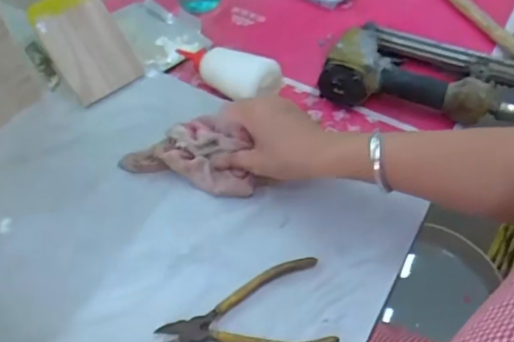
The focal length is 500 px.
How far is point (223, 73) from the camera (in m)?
0.63
